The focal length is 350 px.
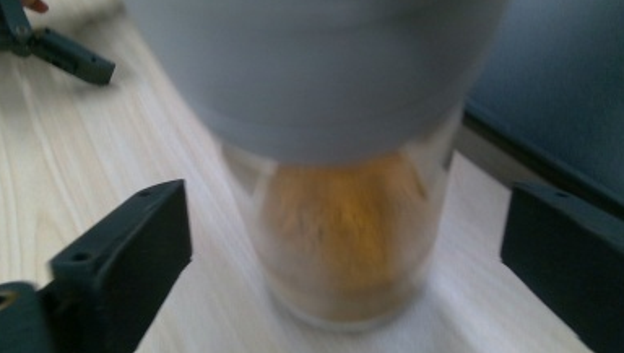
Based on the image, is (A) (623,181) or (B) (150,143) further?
(B) (150,143)

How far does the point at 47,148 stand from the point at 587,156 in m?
0.264

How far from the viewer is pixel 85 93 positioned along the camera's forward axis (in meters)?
0.220

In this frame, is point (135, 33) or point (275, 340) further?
point (135, 33)

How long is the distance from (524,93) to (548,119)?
0.018 metres

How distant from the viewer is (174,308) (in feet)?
0.461

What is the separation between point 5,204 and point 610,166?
274 mm

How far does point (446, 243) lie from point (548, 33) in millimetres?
123

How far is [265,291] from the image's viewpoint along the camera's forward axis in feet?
0.460

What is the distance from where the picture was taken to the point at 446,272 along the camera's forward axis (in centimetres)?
13.8

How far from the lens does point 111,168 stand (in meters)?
0.182

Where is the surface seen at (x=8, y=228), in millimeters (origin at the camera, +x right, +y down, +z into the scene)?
(-143, 25, 166)

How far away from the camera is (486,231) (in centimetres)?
14.9

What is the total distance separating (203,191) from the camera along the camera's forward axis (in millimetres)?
169

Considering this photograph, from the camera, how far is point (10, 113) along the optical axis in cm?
21.5

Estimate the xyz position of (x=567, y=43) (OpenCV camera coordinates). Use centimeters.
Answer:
(12.6, -6.6, 17.1)

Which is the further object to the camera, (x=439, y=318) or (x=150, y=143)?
(x=150, y=143)

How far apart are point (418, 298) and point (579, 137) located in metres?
0.098

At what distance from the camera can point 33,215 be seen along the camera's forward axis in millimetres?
170

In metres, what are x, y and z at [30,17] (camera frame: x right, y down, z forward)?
(-0.229, -0.130, 0.285)

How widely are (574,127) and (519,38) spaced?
0.197 feet
